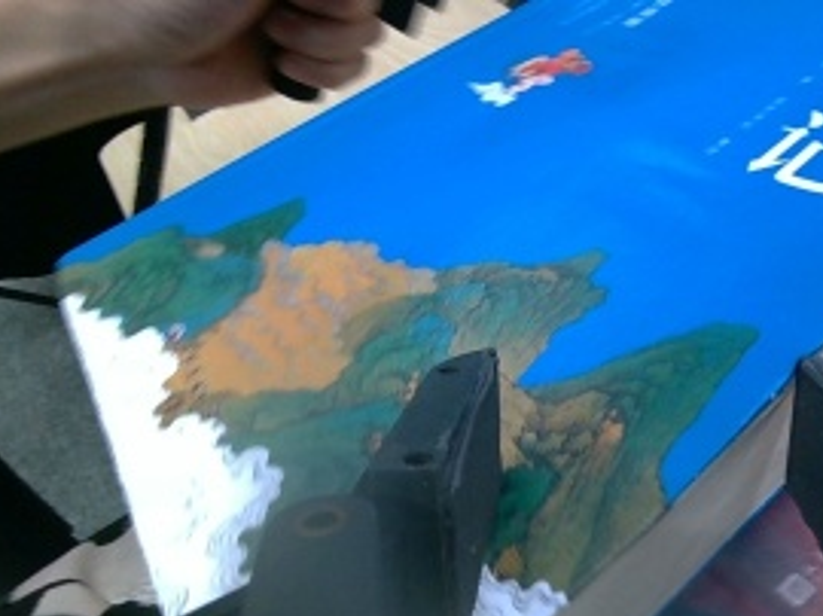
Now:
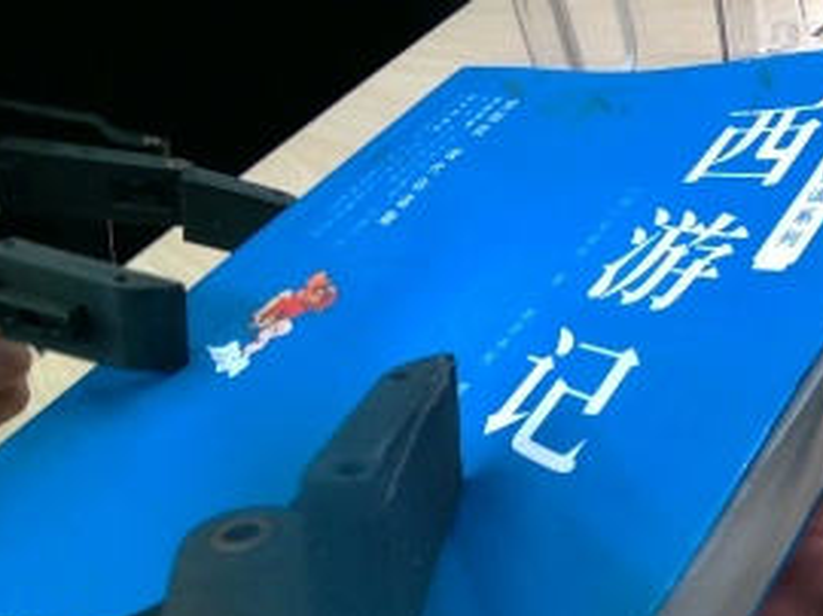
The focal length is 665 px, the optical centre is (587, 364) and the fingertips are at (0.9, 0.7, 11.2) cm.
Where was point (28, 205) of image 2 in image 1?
out of view
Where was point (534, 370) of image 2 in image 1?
[790, 135]
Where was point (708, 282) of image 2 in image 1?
out of view
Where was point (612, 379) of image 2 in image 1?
out of view
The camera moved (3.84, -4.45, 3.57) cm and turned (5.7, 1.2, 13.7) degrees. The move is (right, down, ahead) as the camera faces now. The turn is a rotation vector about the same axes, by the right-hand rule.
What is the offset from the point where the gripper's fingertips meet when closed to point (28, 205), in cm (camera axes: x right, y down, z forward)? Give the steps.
In image 1: out of view, so can't triangulate
Depth ≈ 19.5 cm
Right of the camera ≈ -16.6 cm
Down from the camera ≈ -4.7 cm
Offset = (right, down, depth) - fingertips = (-16.6, -4.7, 19.5) - (0.9, 0.7, 11.2) = (-17.5, -5.4, 8.3) cm
If I closed now, would that point be between the fingertips? no
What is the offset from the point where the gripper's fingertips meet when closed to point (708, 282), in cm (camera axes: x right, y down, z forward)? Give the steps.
In image 1: out of view, so can't triangulate
Depth ≈ 11.2 cm
Right of the camera = (x - centre x) · depth / focal length = (708 - 587) · 11.2 / 665 = 2.0 cm
Down from the camera = (y - centre y) · depth / focal length = (282 - 364) · 11.2 / 665 = -1.4 cm
Offset = (right, down, depth) - fingertips = (2.0, -1.4, 11.2) - (0.9, 0.7, 11.2) = (1.1, -2.1, 0.0) cm
If I closed now, would that point be between the fingertips? no
